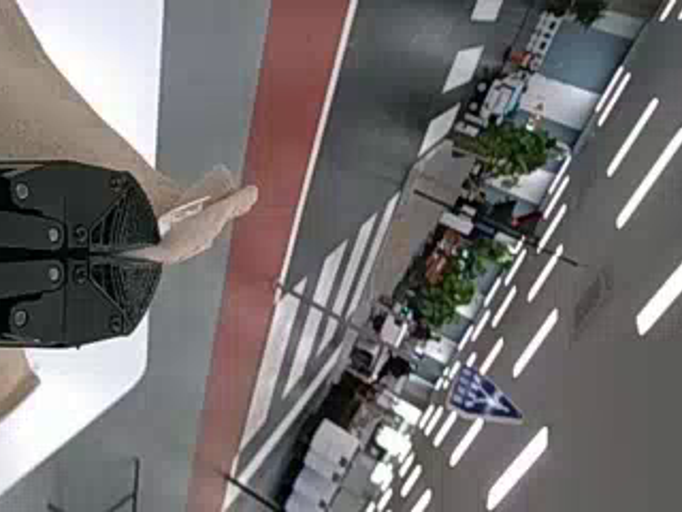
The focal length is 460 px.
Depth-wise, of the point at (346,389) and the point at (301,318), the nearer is the point at (301,318).
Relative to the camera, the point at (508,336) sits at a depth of 9.54 meters.
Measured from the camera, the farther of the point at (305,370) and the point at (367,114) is the point at (305,370).
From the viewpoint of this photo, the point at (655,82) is 8.06 meters away.
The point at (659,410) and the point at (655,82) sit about 7.18 meters from each other.
